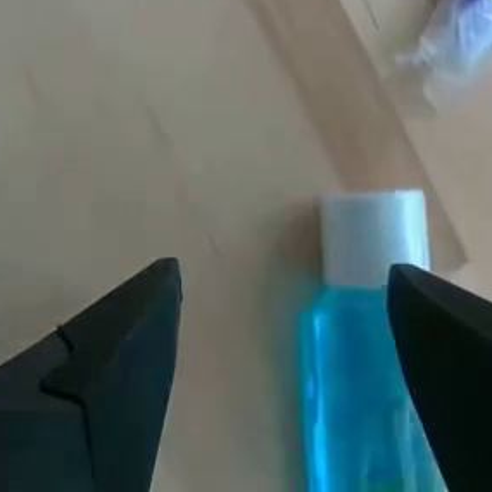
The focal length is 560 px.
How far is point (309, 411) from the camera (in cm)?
12.6
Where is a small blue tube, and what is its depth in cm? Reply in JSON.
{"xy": [356, 363], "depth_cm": 12.3}
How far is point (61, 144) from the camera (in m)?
0.116
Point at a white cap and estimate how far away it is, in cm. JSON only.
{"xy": [375, 223], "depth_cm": 12.6}
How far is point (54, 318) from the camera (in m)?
0.115
